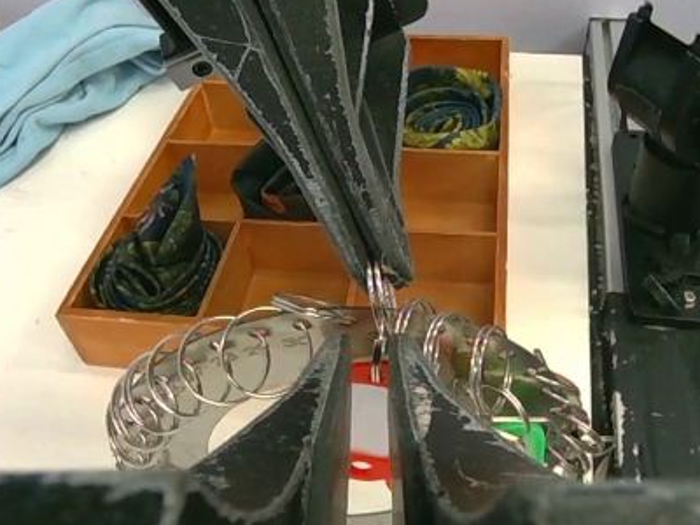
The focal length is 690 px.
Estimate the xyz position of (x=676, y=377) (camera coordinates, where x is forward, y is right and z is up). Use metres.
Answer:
(0.383, 0.187, -0.066)

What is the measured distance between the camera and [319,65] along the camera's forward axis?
5.53 inches

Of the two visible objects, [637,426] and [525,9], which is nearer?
[637,426]

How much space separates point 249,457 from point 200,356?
0.084 metres

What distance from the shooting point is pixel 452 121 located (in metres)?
0.517

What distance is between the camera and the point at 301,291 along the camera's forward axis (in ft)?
1.505

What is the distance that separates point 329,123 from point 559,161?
1.425ft

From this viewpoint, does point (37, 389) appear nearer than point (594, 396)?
No

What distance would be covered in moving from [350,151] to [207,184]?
398mm

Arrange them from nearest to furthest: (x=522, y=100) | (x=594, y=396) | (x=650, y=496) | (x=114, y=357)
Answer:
(x=650, y=496) < (x=594, y=396) < (x=114, y=357) < (x=522, y=100)

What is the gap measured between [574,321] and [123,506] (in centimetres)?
41.9

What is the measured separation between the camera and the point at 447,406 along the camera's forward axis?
101 mm

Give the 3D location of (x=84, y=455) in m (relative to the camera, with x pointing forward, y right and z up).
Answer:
(0.391, -0.150, -0.109)

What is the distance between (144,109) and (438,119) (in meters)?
0.295

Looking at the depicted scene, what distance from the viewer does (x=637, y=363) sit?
392 millimetres

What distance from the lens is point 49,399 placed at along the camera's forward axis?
16.57 inches

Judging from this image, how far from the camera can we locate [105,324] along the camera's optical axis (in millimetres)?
400

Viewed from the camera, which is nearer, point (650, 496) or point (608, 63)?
point (650, 496)

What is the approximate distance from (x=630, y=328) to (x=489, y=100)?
206 millimetres

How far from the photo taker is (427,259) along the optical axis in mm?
438

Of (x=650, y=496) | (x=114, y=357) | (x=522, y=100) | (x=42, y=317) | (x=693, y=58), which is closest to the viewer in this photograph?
(x=650, y=496)

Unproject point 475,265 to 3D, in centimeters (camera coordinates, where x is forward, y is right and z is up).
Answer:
(43.1, 7.9, -0.2)

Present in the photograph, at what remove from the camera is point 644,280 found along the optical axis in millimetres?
421
